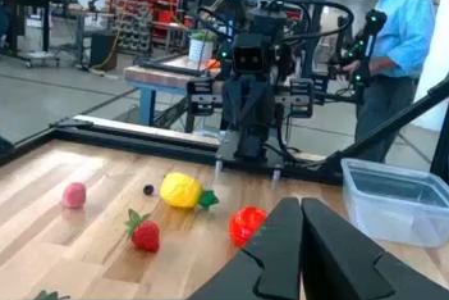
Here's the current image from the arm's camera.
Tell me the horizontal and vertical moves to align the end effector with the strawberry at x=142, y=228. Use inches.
Left by 6.1 in and down by 7.5 in

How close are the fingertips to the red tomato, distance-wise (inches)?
15.7 in

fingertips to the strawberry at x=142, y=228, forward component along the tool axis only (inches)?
12.3 in

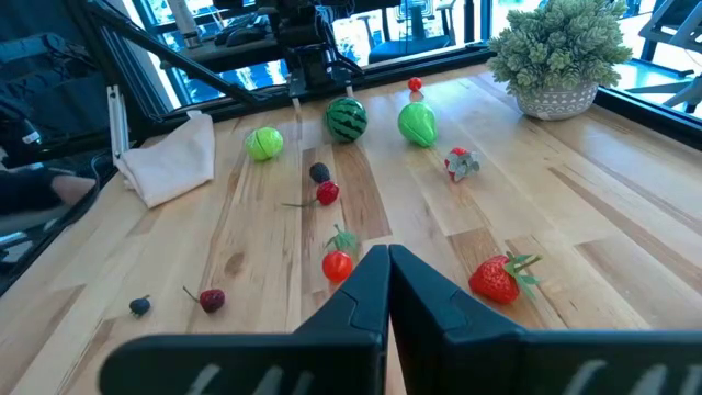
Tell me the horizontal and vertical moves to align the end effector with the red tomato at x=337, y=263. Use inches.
Left by 1.1 in and down by 3.8 in

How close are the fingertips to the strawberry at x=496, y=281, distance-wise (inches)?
6.4 in

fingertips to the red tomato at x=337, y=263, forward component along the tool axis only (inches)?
6.2 in

